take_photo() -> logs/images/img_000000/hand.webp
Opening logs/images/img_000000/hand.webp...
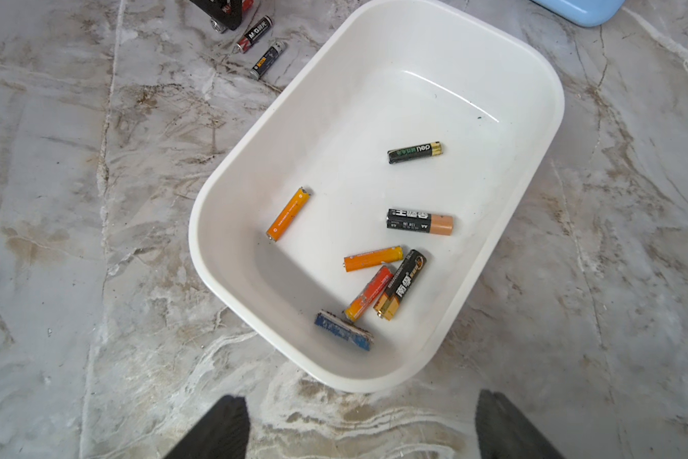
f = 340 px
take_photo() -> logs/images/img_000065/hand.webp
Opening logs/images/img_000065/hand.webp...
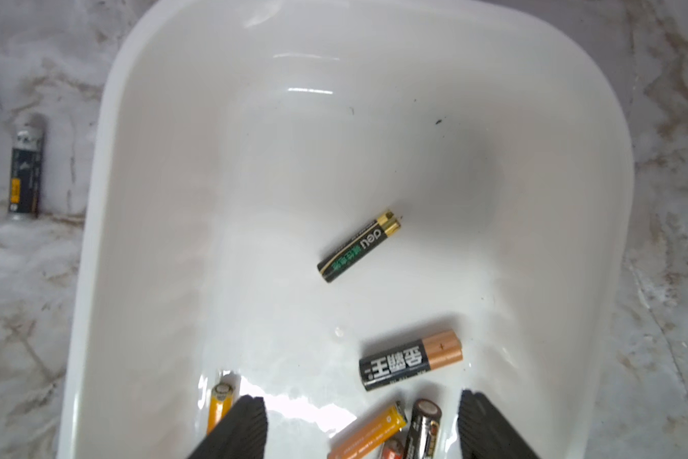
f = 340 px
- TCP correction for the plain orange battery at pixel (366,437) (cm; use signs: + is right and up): [0.0, -7.8]
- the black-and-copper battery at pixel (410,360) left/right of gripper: right
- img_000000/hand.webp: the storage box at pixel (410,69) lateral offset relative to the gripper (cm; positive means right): 4.0
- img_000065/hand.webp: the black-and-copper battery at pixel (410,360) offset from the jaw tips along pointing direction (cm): 5.6
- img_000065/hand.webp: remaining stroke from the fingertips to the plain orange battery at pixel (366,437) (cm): 4.3
